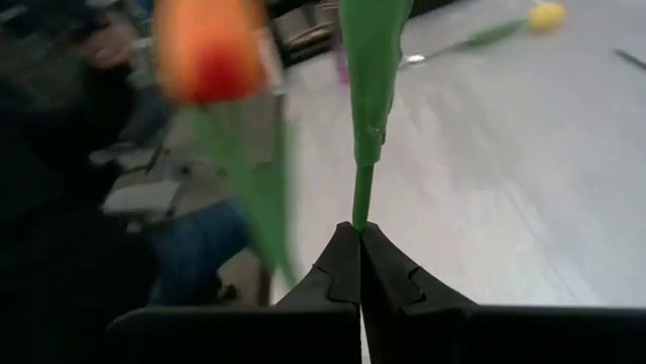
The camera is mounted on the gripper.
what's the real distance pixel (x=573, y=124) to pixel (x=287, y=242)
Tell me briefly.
The distance is about 16 inches.
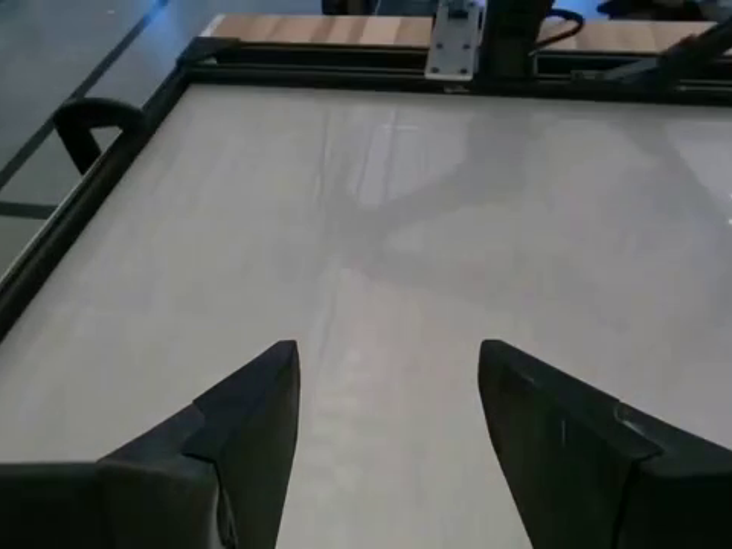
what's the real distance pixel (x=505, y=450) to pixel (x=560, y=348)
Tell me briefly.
The distance is about 11 inches.
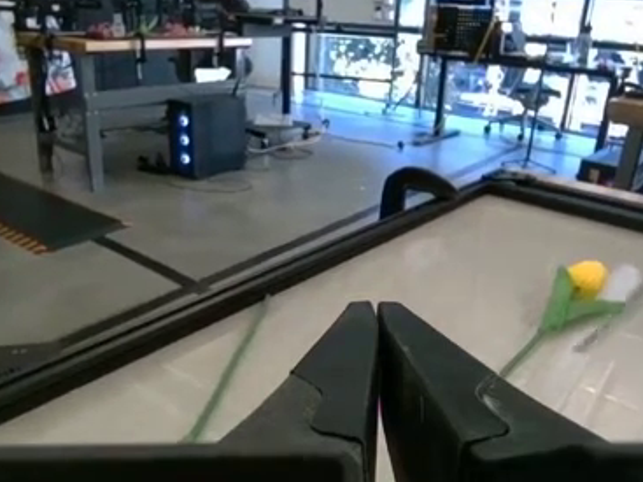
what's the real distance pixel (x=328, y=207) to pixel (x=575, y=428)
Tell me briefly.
The distance is about 124 inches.
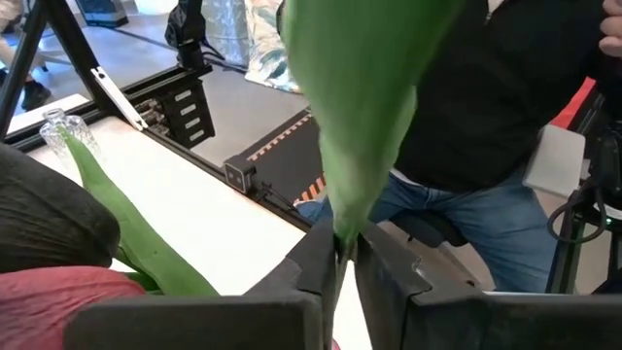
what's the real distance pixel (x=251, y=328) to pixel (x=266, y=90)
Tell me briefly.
The distance is about 108 inches.
